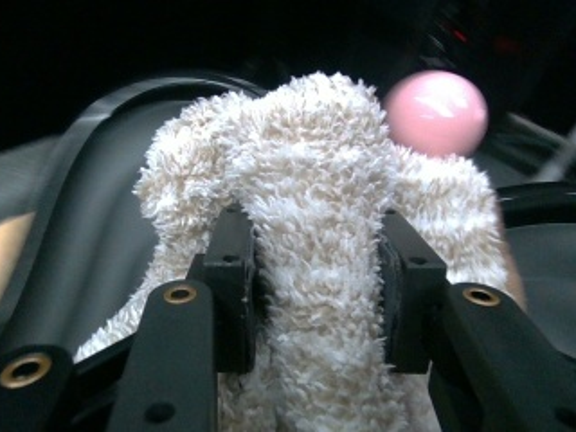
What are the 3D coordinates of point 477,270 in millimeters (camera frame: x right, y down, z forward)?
(53, 15, 113)

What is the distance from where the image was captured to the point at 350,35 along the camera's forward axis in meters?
1.34

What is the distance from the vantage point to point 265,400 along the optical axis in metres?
0.09

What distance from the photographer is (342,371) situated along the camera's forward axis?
3.49 inches

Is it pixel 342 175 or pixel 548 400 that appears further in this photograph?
pixel 342 175

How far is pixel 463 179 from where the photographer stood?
4.93 inches

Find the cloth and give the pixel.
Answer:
(308, 224)

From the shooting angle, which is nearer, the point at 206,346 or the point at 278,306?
the point at 206,346

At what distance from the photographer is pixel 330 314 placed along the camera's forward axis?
0.09 m

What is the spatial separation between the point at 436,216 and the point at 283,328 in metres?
0.06

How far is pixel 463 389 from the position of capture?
0.07m

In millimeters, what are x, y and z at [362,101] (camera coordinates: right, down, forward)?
(22, -35, 120)

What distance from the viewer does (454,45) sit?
1.68 metres

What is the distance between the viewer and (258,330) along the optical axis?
0.317 ft

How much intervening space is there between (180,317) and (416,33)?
137.7 cm

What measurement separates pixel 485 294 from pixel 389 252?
0.072ft

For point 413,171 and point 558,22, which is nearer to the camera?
point 413,171
